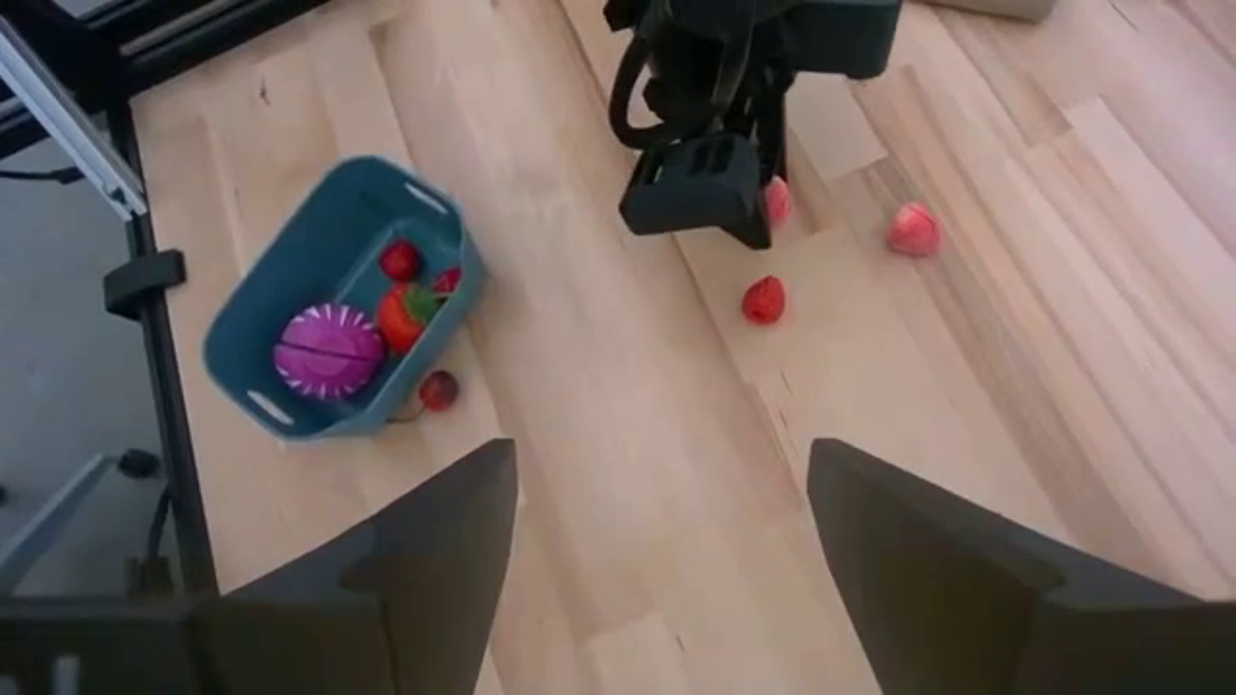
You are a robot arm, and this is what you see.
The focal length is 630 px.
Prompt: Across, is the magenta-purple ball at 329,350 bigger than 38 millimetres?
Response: Yep.

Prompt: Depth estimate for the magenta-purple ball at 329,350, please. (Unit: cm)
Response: I'd estimate 34.9 centimetres.

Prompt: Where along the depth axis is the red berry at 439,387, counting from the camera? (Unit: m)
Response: 0.362 metres, roughly.

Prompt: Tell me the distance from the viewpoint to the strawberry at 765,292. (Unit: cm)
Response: It's about 34.6 centimetres away.

